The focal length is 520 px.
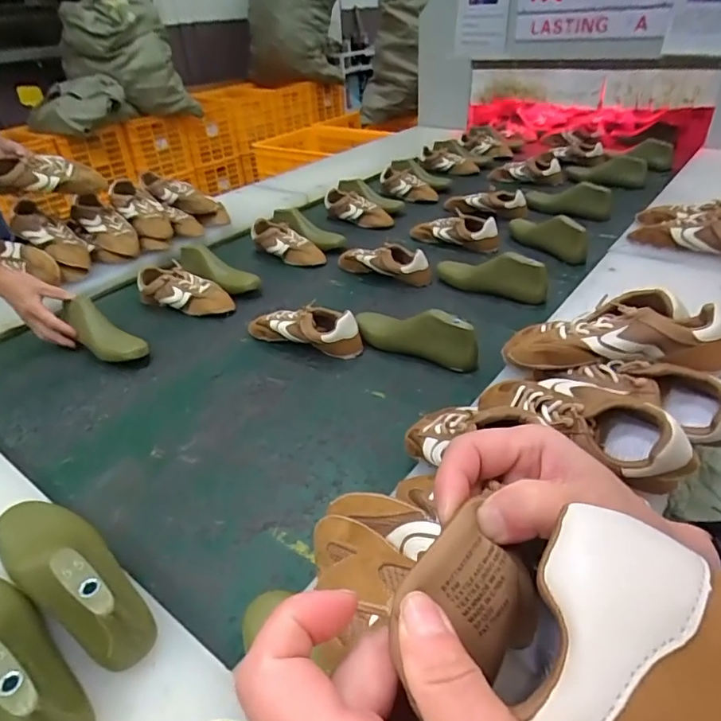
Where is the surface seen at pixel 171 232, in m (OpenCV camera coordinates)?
(-0.437, -0.295, 1.195)

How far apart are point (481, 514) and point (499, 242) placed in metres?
1.106

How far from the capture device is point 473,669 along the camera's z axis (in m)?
0.141

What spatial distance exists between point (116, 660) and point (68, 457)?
368mm

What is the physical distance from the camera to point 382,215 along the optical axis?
1356mm

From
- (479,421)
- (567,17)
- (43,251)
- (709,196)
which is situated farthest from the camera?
(567,17)

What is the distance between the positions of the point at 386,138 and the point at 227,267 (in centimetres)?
143.2

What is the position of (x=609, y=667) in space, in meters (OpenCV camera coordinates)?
(0.061, 0.076, 0.127)

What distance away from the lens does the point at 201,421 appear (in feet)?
2.456

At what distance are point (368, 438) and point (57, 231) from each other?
85.7cm

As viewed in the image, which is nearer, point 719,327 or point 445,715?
point 445,715

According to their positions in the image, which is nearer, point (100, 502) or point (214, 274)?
point (100, 502)

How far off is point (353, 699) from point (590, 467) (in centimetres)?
13.0

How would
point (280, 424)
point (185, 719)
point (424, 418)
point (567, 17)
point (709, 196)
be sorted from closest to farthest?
point (185, 719)
point (424, 418)
point (280, 424)
point (709, 196)
point (567, 17)

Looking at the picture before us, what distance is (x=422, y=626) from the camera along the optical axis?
15.1cm

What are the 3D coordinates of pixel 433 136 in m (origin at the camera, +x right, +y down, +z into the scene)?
(0.307, -0.946, 2.180)

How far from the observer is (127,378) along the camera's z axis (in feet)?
2.815

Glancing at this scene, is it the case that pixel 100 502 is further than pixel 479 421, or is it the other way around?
pixel 100 502

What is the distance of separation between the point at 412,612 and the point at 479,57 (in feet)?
7.977

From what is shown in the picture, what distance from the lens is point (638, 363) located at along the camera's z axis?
558 mm

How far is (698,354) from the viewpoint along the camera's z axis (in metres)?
0.544

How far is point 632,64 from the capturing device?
6.019ft

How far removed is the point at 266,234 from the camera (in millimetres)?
1213
